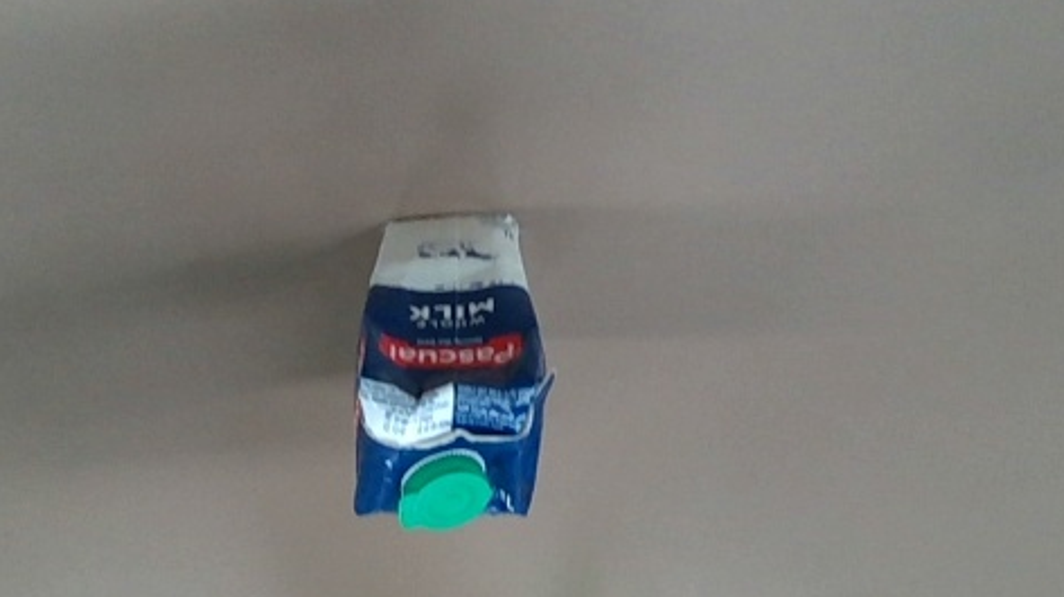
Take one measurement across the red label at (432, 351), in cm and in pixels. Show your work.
Actual size ≈ 5.3 cm
Edge pixels: (382, 351), (521, 351)
Size in pixels = 521 − 382 = 139 px
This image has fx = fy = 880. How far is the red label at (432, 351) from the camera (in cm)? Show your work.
Depth = focal length × actual size / size in pixels = 880 × 5.3 / 139 = 33.6 cm
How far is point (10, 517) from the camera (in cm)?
58.8
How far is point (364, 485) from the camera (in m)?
0.33
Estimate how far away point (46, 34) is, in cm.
43.9
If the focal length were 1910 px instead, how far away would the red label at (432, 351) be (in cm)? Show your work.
Depth = focal length × actual size / size in pixels = 1910 × 5.3 / 139 = 72.8 cm
